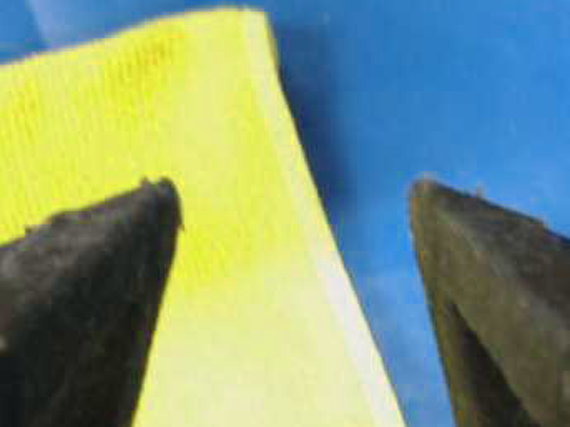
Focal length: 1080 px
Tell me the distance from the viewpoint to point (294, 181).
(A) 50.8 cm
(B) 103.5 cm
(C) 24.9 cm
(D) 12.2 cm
C
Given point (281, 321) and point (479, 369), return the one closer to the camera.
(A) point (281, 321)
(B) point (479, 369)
B
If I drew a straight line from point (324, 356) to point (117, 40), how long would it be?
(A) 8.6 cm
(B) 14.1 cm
A
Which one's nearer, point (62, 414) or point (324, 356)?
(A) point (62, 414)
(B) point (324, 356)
A
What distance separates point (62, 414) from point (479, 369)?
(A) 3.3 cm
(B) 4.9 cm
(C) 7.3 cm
B
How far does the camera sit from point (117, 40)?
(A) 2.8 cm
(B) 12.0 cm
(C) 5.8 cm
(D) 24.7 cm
D
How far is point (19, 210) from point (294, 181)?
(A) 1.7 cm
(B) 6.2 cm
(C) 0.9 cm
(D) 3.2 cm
B
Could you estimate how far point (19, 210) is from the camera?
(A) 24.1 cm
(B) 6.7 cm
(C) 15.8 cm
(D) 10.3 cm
A
